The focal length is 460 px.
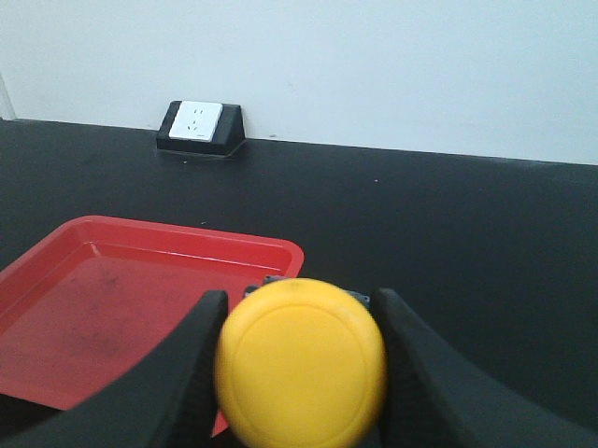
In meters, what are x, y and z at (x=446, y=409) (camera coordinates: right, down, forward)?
(0.022, 0.030, 0.069)

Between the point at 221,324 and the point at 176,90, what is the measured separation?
886mm

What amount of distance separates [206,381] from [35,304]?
515 millimetres

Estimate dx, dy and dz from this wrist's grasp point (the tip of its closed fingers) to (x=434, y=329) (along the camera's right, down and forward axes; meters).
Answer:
(0.142, 0.094, 0.360)

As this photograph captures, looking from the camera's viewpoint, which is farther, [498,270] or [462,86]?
[462,86]

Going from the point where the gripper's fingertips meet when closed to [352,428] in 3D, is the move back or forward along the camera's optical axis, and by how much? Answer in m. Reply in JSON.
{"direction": "back", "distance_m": 0.022}

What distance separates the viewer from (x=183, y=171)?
811 millimetres

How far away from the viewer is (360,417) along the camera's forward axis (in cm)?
9.9

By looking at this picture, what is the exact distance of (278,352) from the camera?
0.331 feet

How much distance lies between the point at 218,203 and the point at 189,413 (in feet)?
2.109

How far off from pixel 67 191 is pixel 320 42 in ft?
1.611

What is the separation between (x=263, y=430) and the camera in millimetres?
96

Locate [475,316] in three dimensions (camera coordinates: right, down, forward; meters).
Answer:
(0.188, 0.114, 0.492)

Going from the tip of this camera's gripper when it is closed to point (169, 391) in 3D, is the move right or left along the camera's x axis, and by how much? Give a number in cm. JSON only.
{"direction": "left", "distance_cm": 2.0}

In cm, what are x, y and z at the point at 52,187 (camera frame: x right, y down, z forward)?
(-40.8, -3.7, 77.9)

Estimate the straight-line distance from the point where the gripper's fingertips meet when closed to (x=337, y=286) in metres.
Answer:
0.426

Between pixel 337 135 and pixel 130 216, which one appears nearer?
pixel 130 216

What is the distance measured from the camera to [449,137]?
0.820 meters

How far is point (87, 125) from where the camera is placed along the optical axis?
102.3 centimetres

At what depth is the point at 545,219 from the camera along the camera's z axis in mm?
646

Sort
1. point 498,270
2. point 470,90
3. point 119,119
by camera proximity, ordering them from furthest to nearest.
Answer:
point 119,119 > point 470,90 > point 498,270

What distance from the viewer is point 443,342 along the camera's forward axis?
89 millimetres

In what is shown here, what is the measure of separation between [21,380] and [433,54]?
70.9cm

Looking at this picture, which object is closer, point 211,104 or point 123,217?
point 123,217

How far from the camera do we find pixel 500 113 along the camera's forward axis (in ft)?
2.547

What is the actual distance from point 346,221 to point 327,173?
15.4 centimetres

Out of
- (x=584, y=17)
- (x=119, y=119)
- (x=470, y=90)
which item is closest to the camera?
(x=584, y=17)
